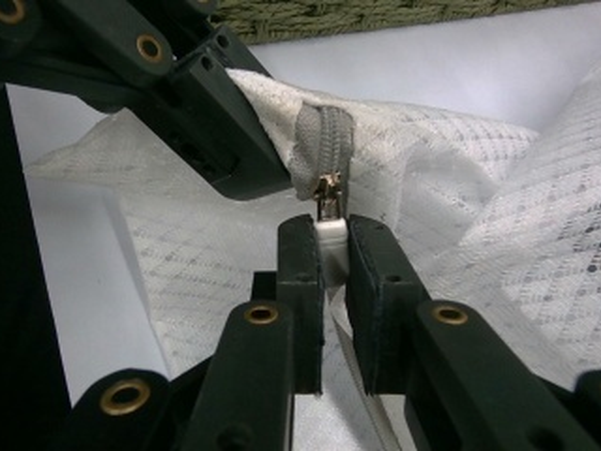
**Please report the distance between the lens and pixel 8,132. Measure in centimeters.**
15.6 centimeters

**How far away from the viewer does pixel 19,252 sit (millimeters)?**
138 millimeters

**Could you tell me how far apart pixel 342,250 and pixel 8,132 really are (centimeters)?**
14.6 centimeters

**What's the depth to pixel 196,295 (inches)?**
5.6 inches

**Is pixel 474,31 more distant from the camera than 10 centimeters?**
yep

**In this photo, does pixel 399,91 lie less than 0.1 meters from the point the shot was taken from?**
nope

